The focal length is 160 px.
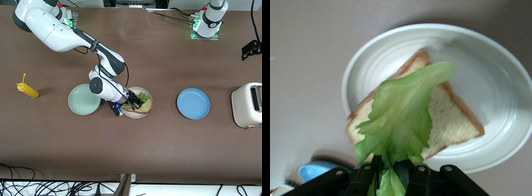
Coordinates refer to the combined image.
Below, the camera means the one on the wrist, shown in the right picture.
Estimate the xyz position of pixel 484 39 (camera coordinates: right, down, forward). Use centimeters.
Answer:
(6.5, -4.7, 12.3)

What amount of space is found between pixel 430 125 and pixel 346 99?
10.9 centimetres

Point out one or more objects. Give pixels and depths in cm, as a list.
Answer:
- lettuce (403, 110): 12.3 cm
- bread (452, 120): 16.4 cm

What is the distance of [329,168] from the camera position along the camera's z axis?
1.071 ft

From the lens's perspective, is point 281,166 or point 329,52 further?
point 281,166

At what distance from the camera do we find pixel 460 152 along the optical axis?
207 mm

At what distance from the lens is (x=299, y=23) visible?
0.178 m

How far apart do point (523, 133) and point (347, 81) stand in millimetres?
190

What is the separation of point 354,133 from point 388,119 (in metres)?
0.088

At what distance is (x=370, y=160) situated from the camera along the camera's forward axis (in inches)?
5.65

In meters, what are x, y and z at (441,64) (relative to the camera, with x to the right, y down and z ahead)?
(0.030, -0.026, 0.120)

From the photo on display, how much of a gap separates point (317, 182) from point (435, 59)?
5.42 inches

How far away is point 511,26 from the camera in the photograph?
0.125m

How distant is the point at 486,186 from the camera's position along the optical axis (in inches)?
9.90

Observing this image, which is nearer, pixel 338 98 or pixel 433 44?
pixel 433 44

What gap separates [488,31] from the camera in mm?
131

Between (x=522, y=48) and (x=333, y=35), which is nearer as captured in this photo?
(x=522, y=48)

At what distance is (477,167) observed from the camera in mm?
196
